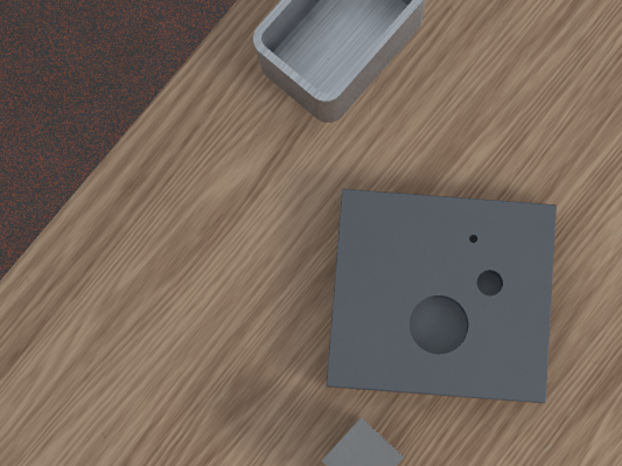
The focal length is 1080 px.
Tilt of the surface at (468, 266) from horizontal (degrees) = 0
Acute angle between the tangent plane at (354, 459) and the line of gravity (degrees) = 90
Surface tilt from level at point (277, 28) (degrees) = 90
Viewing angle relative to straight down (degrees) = 10
